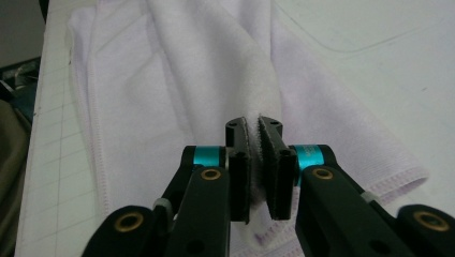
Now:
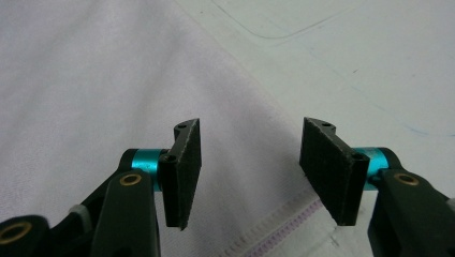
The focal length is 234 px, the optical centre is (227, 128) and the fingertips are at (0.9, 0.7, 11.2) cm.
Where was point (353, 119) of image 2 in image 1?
[418, 134]
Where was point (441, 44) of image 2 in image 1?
out of view
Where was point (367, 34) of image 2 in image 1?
[441, 53]
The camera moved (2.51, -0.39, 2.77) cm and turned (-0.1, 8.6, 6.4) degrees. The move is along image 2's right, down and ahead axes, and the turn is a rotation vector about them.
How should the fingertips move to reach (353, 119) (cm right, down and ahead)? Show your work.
Same point in image 1: (418, 134)
Lens distortion: small, but the shift is too small to rely on once the turn is undone
Estimated depth: about 15.2 cm
Right of the camera = (x - centre x) * depth / focal length = (353 - 227) * 15.2 / 234 = 8.2 cm
Down from the camera = (y - centre y) * depth / focal length = (119 - 128) * 15.2 / 234 = -0.6 cm
Offset = (right, down, depth) - fingertips = (8.2, -0.6, 15.2) - (0.9, 0.7, 11.2) = (7.3, -1.3, 4.0) cm
Would closing now pinch that exact spot? no
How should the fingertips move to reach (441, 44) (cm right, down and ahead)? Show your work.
Same point in image 1: out of view, so can't triangulate
Estimated depth: about 18.5 cm
Right of the camera: about 17.1 cm
Down from the camera: about -6.7 cm
Offset = (right, down, depth) - fingertips = (17.1, -6.7, 18.5) - (0.9, 0.7, 11.2) = (16.2, -7.4, 7.3) cm
Would closing now pinch that exact spot? no
